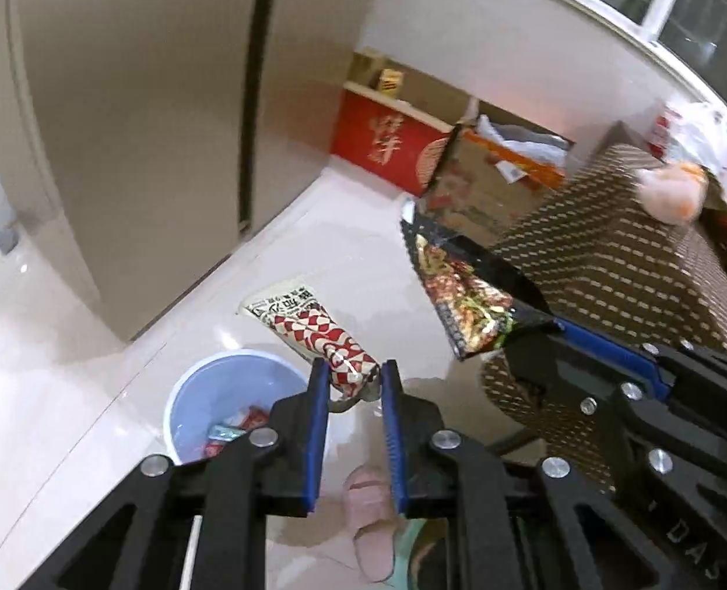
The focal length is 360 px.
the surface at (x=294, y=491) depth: 65 millimetres
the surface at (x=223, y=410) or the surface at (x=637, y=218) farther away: the surface at (x=223, y=410)
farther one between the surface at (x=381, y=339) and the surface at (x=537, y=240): the surface at (x=381, y=339)
